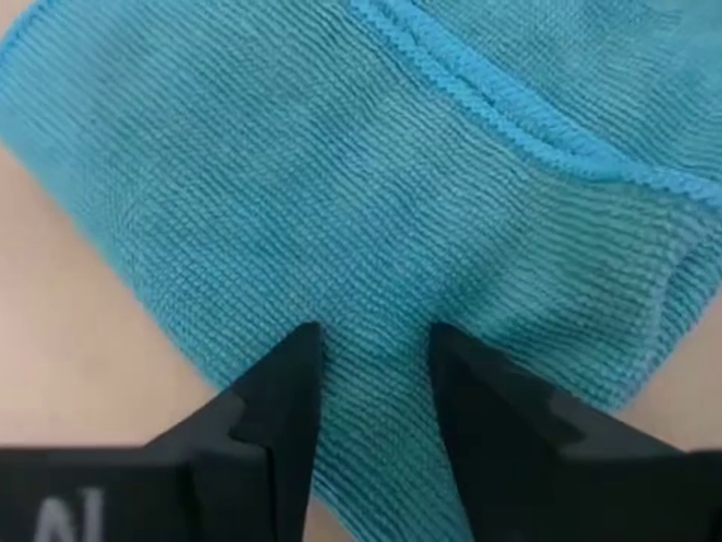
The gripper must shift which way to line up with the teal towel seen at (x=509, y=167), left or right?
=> right
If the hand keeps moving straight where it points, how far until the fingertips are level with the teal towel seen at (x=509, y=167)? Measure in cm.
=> 1.6
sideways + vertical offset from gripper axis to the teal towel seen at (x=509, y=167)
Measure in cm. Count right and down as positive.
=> (2.9, -3.9)
